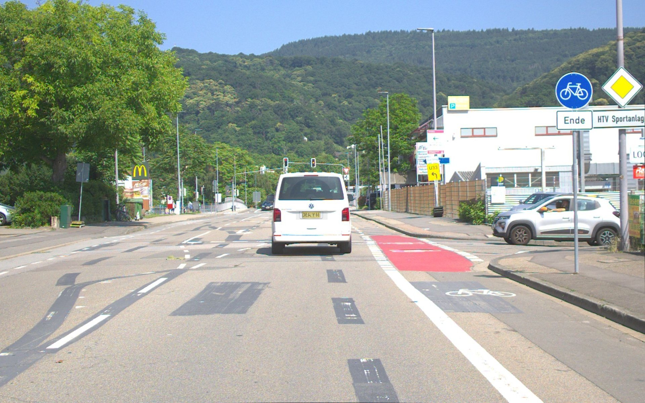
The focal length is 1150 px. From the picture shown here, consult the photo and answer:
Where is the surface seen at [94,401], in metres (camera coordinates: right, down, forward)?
(-1.66, 1.50, 8.49)

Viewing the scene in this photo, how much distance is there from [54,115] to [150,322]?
46.6 meters

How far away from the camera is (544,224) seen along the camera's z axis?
32302mm

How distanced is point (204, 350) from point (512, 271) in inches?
428

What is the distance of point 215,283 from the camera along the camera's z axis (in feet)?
63.6

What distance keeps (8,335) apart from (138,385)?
13.8 feet

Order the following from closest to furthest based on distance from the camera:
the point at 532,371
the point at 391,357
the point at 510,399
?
the point at 510,399
the point at 532,371
the point at 391,357

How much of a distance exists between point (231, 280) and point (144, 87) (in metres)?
35.8

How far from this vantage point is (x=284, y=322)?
13.5m

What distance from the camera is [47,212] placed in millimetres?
52553

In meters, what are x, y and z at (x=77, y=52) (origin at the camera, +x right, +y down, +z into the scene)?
(-11.31, -6.71, 53.50)

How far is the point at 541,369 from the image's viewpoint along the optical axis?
9.94 m

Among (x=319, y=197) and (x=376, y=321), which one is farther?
(x=319, y=197)

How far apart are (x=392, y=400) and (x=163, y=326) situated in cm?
527

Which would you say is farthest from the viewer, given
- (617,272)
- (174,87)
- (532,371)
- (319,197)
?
(174,87)

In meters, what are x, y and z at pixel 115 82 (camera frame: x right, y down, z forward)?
(-9.68, -5.40, 54.31)

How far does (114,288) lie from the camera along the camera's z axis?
18.8m

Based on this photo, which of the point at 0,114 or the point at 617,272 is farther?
the point at 0,114

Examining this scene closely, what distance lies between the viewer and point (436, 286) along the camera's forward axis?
19.1 m

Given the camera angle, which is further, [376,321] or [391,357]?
[376,321]

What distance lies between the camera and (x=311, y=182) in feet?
86.3

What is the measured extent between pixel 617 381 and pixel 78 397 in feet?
14.3

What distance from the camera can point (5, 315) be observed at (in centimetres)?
1515
